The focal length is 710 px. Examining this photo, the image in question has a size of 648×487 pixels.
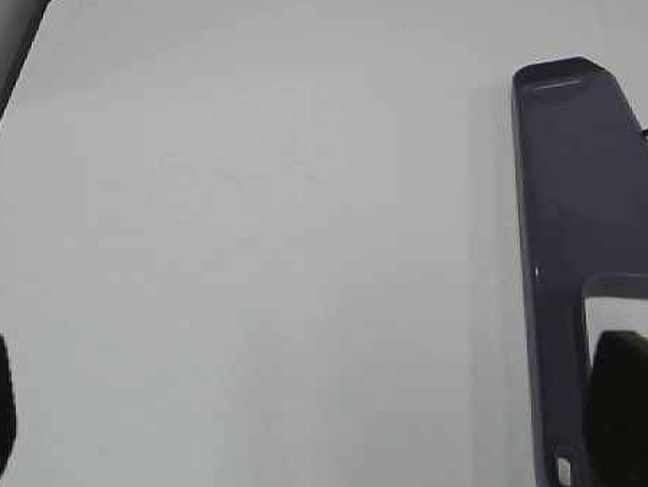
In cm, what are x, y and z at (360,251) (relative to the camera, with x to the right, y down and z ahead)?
(2.4, 0.5, 46.0)

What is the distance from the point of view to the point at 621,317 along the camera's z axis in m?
0.424

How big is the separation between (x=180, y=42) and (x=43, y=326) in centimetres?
27.7

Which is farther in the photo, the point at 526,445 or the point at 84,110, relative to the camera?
the point at 84,110

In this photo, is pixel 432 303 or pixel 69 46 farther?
pixel 69 46

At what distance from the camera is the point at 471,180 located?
0.490 m

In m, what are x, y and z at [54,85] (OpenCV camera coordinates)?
(-0.221, -0.129, 0.571)

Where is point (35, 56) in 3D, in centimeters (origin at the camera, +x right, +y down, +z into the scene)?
(-24.6, -15.9, 59.4)

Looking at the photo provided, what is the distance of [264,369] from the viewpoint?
1.359 feet

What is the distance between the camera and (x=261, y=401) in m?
0.403

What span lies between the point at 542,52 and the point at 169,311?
0.355m

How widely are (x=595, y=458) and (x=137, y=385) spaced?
0.329 meters

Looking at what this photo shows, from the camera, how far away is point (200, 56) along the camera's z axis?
58.4 cm

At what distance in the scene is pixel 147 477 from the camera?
38.1 centimetres

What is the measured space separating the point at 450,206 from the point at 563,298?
0.094 metres

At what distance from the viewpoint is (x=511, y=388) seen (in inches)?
15.82

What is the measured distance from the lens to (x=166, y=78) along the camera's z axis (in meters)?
0.570

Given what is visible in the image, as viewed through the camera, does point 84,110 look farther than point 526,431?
Yes

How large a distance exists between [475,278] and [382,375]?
0.088 meters

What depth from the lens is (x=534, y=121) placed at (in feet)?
1.696

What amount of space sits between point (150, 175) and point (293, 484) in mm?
244
